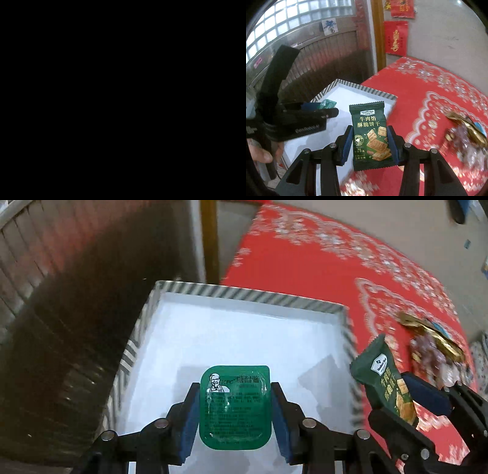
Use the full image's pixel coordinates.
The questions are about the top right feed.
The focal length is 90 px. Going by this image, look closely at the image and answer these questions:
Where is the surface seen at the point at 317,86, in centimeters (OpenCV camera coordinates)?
(-26.3, -8.6, 41.4)

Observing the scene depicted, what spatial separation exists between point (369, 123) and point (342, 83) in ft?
0.790

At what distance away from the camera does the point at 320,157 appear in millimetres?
63

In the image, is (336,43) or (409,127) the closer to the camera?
(409,127)

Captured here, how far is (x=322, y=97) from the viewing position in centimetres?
28.6

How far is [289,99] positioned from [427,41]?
805mm

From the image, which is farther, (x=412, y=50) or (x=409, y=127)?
(x=412, y=50)

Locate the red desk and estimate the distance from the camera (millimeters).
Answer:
[419,90], 293 millimeters

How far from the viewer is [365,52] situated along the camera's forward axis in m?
0.565

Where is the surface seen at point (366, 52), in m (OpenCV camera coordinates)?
(-0.022, -0.352, 0.565)

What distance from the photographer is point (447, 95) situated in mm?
262

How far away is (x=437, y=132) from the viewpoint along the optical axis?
18.2 cm

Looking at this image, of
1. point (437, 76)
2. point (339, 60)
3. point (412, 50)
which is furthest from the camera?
point (412, 50)

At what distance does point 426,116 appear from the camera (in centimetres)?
21.9

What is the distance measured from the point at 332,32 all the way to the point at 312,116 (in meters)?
0.431

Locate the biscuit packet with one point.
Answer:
[369,132]

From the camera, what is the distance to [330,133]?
21.2cm

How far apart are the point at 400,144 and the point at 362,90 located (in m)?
0.222

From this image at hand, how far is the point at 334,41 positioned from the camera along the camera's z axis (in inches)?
14.15
